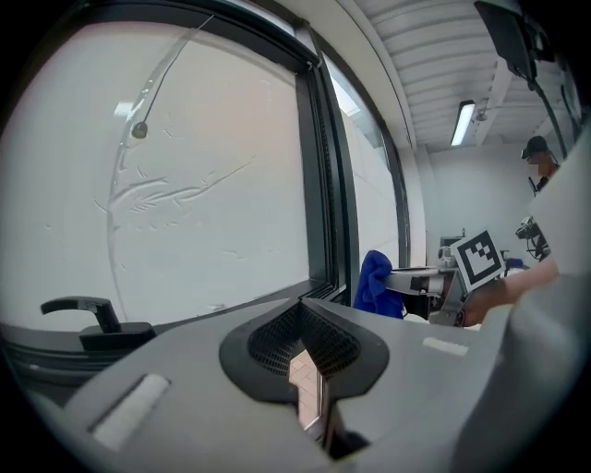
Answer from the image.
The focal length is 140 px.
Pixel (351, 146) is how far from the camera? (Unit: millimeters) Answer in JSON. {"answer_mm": 653}
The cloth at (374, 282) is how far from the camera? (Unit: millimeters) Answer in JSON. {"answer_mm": 201}
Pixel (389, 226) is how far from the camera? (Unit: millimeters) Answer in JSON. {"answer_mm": 1111}
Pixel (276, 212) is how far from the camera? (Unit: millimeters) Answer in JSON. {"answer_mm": 302}
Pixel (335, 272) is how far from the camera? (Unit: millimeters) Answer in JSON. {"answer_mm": 318}
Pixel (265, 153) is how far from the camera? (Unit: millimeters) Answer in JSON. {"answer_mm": 286}
